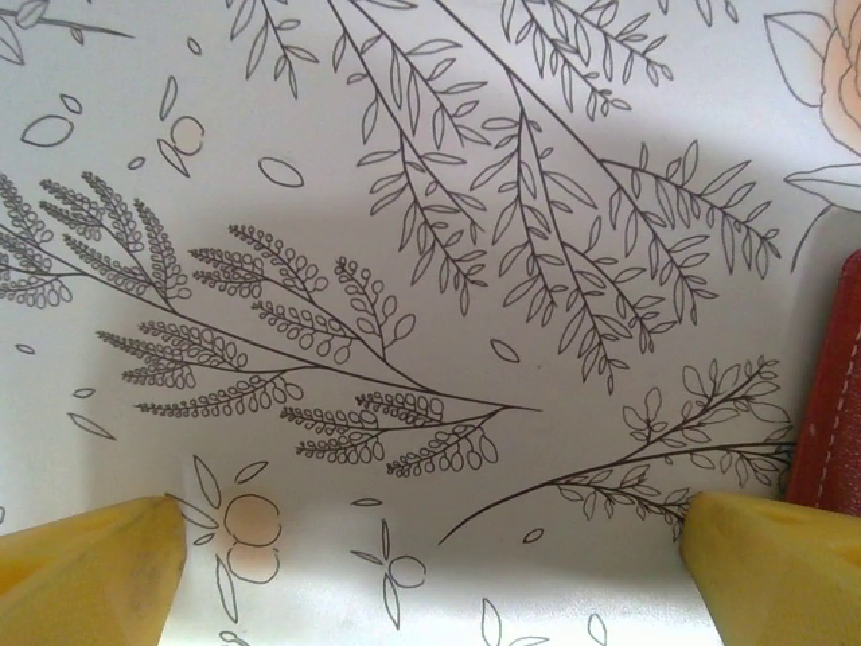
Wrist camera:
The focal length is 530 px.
Is the red card holder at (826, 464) on the gripper's right or left side? Answer: Right, judging by the image.
In the wrist camera, up or down from the end effector centerline, how far is the red card holder? Answer: Shift 0.015 metres up to line up.
Give me the range from the camera to the red card holder. Answer: Approximately 0.084 metres.
